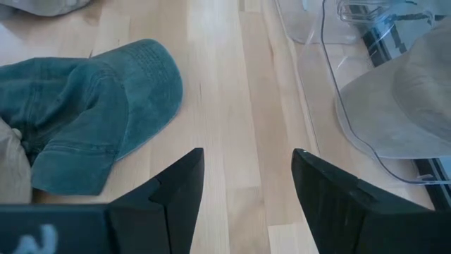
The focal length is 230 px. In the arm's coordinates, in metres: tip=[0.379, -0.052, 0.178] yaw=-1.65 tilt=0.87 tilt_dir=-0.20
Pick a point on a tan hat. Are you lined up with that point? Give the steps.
Tan hat: pixel (397, 99)
Where the gripper would land if it went straight down: (211, 217)
Offset right in the image: about 0.224 m
Offset up in the image: about 0.133 m
Image right, in the arm's axes = (cos(yaw), sin(yaw)) = (cos(-1.65), sin(-1.65)) = (-0.079, -0.997)
Image up, in the arm's axes = (-sin(yaw), cos(yaw)) = (0.997, -0.079)
Move = offset right * image right + offset up * image up = 0.224 * (-0.079, -0.997) + 0.133 * (0.997, -0.079) = (0.115, -0.234) m
Target = tip + move = (0.379, -0.052) + (0.115, -0.234) = (0.494, -0.286) m
Length of the move = sqrt(0.115^2 + (-0.234)^2) = 0.261 m
Lined up (within 0.02 m)? 0.261 >= 0.02, so no
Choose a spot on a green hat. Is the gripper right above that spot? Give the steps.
Green hat: pixel (87, 106)
Where the gripper would land if it went straight down: (211, 217)
Offset right in the image: about -0.158 m
Offset up in the image: about 0.116 m
Image right, in the arm's axes = (cos(yaw), sin(yaw)) = (cos(-1.65), sin(-1.65)) = (-0.079, -0.997)
Image up, in the arm's axes = (-sin(yaw), cos(yaw)) = (0.997, -0.079)
Move = offset right * image right + offset up * image up = -0.158 * (-0.079, -0.997) + 0.116 * (0.997, -0.079) = (0.128, 0.148) m
Target = tip + move = (0.379, -0.052) + (0.128, 0.148) = (0.507, 0.096) m
Length of the move = sqrt(0.128^2 + 0.148^2) = 0.196 m
Lined up (within 0.02 m)? 0.196 >= 0.02, so no
